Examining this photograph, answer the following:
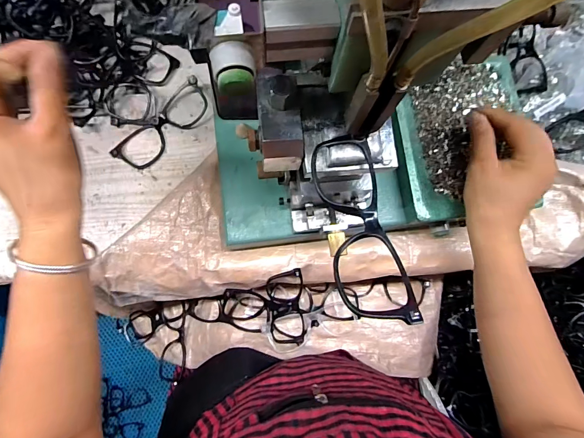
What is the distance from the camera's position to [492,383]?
0.364 metres

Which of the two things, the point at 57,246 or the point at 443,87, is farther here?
the point at 443,87

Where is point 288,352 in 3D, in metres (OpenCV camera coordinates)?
(-0.005, 0.185, 0.471)

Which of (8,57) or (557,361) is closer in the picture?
(8,57)

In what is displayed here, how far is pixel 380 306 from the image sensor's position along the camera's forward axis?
52.3 centimetres

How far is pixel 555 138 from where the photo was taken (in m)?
0.460

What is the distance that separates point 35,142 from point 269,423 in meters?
0.271

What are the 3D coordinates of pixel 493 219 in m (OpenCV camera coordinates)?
(0.192, 0.000, 0.325)

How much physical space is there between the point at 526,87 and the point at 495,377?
363 mm

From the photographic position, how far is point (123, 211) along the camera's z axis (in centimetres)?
42.6

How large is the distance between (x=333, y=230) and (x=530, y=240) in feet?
0.905

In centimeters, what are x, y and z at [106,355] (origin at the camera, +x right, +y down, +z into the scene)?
(-56.8, 41.8, 104.3)

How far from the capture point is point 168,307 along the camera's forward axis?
22.90 inches

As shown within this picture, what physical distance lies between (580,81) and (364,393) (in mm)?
464

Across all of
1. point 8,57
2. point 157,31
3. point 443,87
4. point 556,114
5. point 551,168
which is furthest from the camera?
point 556,114

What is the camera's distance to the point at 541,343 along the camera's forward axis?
0.335 metres

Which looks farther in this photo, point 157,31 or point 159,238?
point 159,238

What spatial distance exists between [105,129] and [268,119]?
0.963 ft

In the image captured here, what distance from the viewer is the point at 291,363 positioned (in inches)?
15.28

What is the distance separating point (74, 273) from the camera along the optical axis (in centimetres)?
27.6

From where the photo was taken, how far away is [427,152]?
39.2 centimetres

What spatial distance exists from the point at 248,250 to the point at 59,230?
0.210 m

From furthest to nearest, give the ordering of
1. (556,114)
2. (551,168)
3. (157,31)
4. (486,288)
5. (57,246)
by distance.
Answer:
(556,114)
(486,288)
(551,168)
(57,246)
(157,31)
